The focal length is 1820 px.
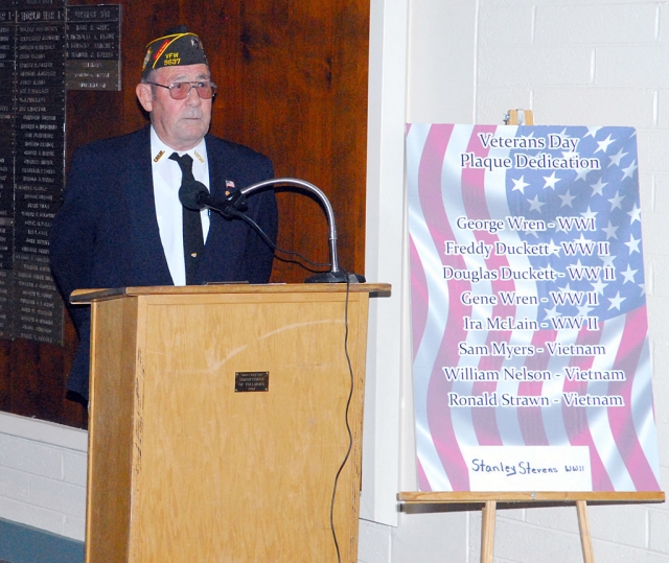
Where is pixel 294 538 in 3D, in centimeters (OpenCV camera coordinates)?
(-10, 64, 454)

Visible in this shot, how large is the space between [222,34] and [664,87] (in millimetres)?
1863

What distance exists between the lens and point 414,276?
5.01m

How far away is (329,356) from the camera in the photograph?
4578 millimetres

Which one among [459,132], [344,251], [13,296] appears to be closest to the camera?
[459,132]

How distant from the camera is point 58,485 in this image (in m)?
7.67

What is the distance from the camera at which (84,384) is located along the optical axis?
585 centimetres

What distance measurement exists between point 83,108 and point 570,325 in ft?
9.26

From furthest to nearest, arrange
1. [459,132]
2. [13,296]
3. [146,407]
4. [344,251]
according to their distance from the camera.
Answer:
[13,296] → [344,251] → [459,132] → [146,407]

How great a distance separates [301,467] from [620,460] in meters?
0.94

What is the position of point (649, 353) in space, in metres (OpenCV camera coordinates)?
(0.88, 0.20, 5.05)

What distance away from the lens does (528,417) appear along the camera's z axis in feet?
16.1

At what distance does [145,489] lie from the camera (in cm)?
425

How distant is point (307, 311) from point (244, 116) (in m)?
2.08

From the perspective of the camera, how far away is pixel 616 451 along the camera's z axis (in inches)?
194

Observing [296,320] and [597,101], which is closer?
[296,320]

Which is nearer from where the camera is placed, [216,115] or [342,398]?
[342,398]

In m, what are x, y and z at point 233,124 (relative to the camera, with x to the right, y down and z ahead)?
(-0.36, -0.56, 6.53)

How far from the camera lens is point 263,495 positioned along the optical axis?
4.48 metres

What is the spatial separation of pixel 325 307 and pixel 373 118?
5.04 feet

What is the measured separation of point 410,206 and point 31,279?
2856 mm

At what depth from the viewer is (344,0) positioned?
602 centimetres

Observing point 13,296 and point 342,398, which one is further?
point 13,296
